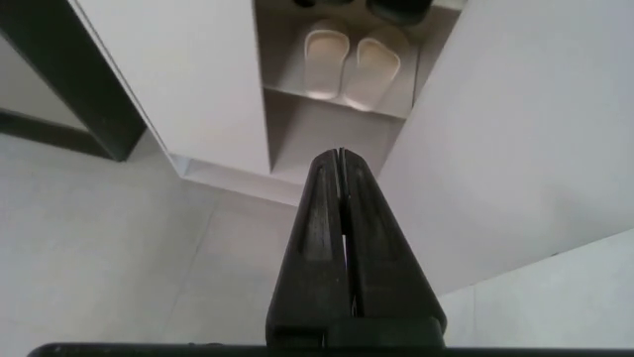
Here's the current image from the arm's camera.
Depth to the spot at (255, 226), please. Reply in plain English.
The distance from the camera to the spot at (255, 226) is 98.5 centimeters.

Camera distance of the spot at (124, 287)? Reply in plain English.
In camera coordinates, the spot at (124, 287) has a depth of 90.9 centimeters.

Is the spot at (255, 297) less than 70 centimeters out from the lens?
no

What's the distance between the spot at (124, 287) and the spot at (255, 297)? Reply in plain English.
A string stretched from the spot at (124, 287) to the spot at (255, 297) would measure 37.3 centimeters.

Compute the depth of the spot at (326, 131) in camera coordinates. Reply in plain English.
Seen from the camera, the spot at (326, 131) lies at a depth of 93.8 centimeters.

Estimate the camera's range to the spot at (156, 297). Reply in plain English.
From the viewpoint of this photo, the spot at (156, 297) is 90.0 centimeters away.

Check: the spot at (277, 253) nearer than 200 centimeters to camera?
yes

